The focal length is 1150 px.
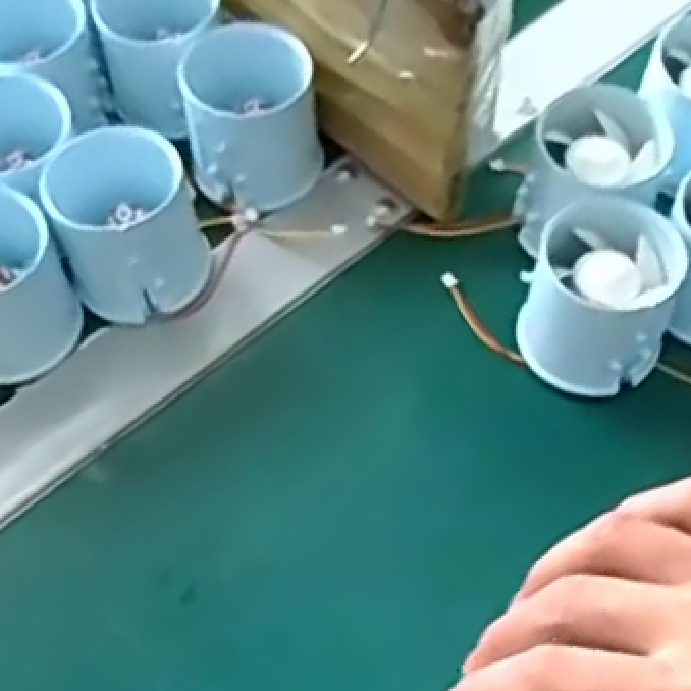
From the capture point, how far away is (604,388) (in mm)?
434

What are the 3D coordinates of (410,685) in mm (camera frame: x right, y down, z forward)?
(22, 117, 384)

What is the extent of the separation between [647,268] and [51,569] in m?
0.239

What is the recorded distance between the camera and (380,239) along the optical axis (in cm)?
47.6

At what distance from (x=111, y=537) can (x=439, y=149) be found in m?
0.191

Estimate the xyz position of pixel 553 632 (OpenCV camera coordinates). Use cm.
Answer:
(5.9, 8.2, 31.8)

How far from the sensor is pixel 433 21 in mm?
413

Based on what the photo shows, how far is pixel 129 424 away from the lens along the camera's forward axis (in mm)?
433

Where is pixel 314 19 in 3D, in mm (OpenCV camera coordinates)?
(-11, -125, 464)

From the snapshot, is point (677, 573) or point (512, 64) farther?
point (512, 64)

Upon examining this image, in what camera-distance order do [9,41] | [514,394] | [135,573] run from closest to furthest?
[135,573]
[514,394]
[9,41]

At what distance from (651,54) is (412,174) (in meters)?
0.106

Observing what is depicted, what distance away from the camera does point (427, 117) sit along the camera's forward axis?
1.454 feet

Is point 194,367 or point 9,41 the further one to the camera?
point 9,41

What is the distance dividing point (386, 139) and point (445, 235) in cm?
4.5

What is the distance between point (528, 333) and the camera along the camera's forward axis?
1.440 ft

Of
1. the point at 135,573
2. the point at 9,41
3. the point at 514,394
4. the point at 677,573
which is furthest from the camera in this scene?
the point at 9,41

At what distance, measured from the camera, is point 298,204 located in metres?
0.493

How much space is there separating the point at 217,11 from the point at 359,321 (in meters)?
0.150

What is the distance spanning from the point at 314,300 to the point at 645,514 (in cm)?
16.6

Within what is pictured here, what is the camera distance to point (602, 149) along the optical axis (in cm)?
45.4

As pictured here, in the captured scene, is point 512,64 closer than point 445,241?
No

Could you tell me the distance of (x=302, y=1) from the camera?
466 millimetres
